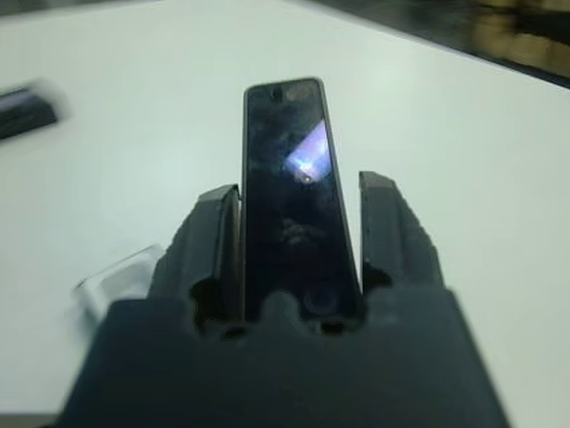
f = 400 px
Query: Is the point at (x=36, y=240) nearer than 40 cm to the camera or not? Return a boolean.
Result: True
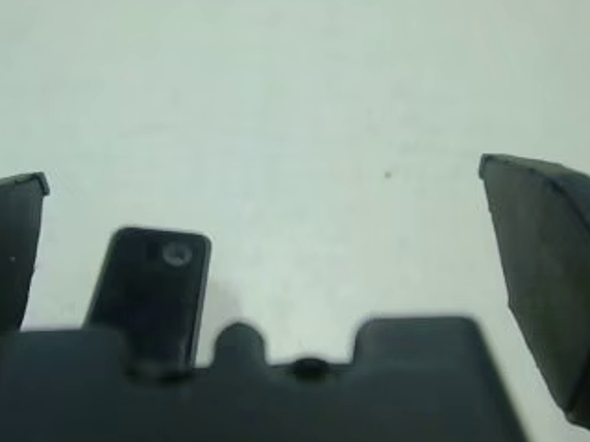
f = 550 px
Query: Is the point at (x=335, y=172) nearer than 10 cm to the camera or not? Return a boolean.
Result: False
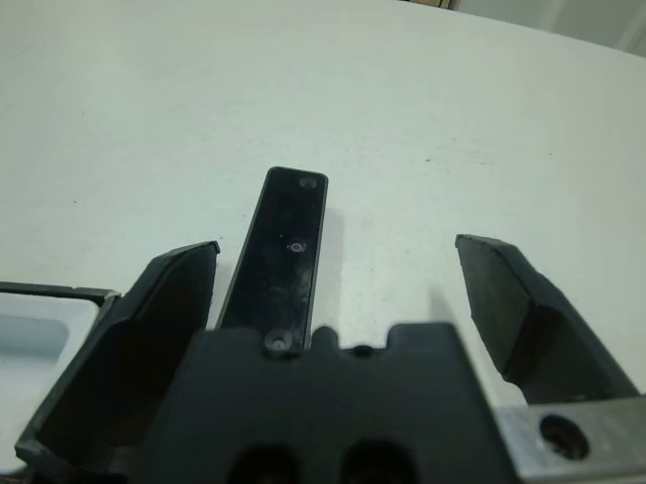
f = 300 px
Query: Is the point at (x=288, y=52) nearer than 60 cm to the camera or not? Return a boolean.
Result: True
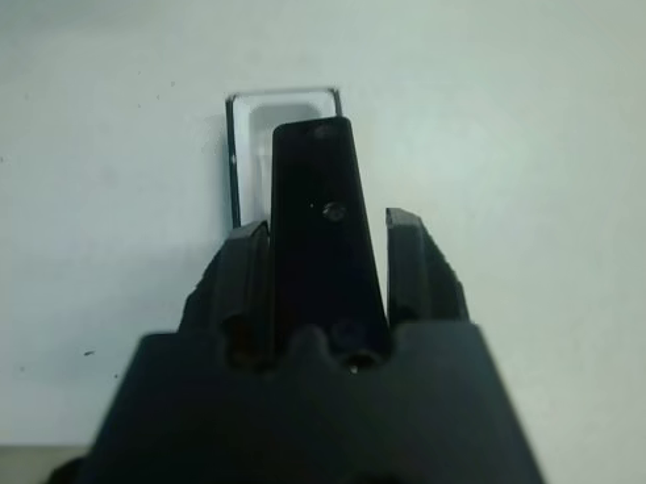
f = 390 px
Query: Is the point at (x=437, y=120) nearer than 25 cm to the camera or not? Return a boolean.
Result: True
